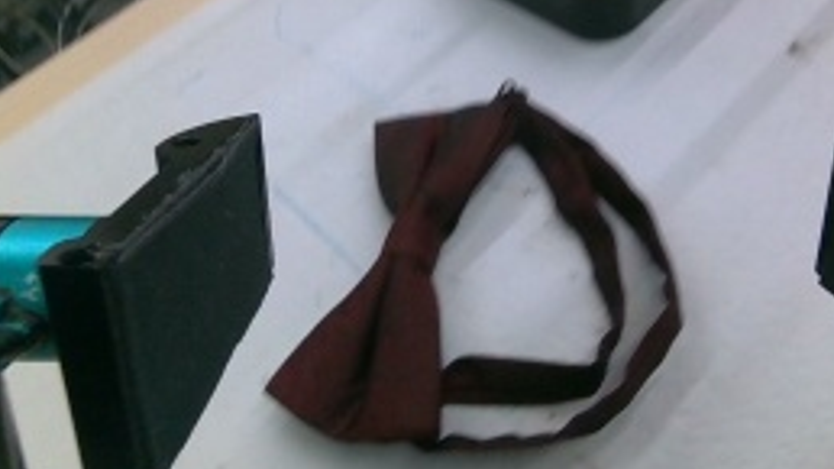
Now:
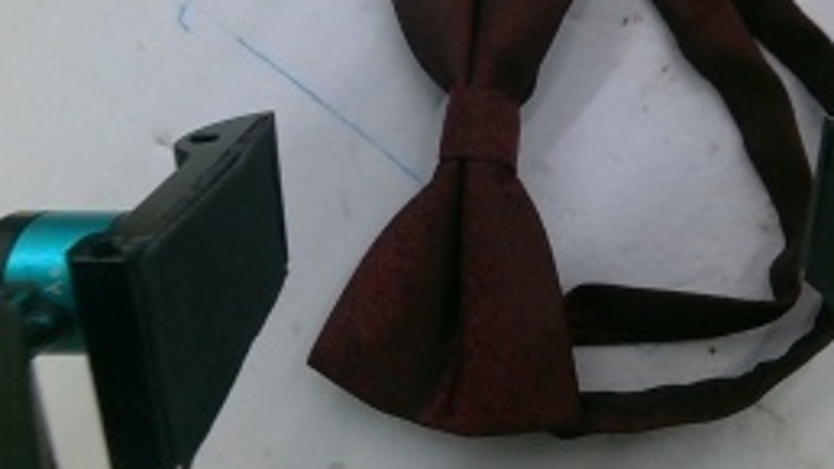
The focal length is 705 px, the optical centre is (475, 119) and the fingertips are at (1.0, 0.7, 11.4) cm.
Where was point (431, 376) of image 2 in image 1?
[347, 402]
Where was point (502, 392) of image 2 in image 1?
[388, 407]
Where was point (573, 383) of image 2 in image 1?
[440, 414]
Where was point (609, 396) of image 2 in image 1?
[471, 438]
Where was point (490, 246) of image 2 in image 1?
[400, 311]
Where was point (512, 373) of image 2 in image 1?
[397, 394]
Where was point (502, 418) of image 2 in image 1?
[384, 424]
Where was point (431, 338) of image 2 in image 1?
[351, 372]
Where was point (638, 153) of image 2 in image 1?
[521, 277]
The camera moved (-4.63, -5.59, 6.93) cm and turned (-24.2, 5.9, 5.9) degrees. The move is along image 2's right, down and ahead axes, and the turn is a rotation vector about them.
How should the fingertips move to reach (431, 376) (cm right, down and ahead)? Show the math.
Same point in image 1: (347, 402)
Lens distortion: small
Corrected for the turn = (347, 402) rotated by (24.2, -5.9, -5.9) degrees = (296, 108)
Disparity in y = 108 − 376 = -268 px
Pixels from centre = 108 − 119 = -11 px
Depth = (focal length × move down − pixels from centre × move ahead) / disparity = (705 × (-5.59) − (-11) × 6.93) / (-268) = (-3940.95 − (-76.23)) / (-268) = -3864.72 / (-268) = 14.4 cm
Right of the camera = (x − centre x) × depth / focal length = (431 − 475) × 14.4 / 705 = -0.9 cm
Down from the camera = (y − centre y) × depth / focal length = (376 − 119) × 14.4 / 705 = 5.2 cm
Offset = (right, down, depth) − fingertips = (-0.9, 5.2, 14.4) − (1.0, 0.7, 11.4) = (-1.9, 4.5, 3.0) cm
Is that point where the fingertips would close? no
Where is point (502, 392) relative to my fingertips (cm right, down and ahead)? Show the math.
Same point in image 1: (388, 407)
Lens distortion: small
Corrected for the turn = (388, 407) rotated by (24.2, -5.9, -5.9) degrees = (335, 107)
Disparity in y = 107 − 392 = -285 px
Pixels from centre = 107 − 119 = -12 px
Depth = (focal length × move down − pixels from centre × move ahead) / disparity = (705 × (-5.59) − (-12) × 6.93) / (-285) = (-3940.95 − (-83.16)) / (-285) = -3857.79 / (-285) = 13.5 cm
Right of the camera = (x − centre x) × depth / focal length = (502 − 475) × 13.5 / 705 = 0.5 cm
Down from the camera = (y − centre y) × depth / focal length = (392 − 119) × 13.5 / 705 = 5.2 cm
Offset = (right, down, depth) − fingertips = (0.5, 5.2, 13.5) − (1.0, 0.7, 11.4) = (-0.5, 4.5, 2.1) cm
Is that point where the fingertips would close? no
